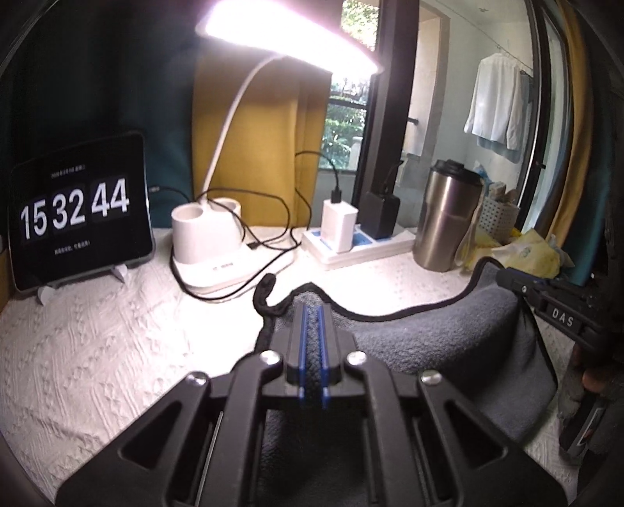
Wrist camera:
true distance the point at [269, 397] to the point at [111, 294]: 26.2 cm
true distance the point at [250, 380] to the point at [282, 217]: 30.6 cm
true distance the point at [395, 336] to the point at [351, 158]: 252.8 cm
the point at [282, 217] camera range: 35.6 cm
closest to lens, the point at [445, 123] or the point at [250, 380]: the point at [250, 380]
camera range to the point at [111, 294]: 20.7 cm
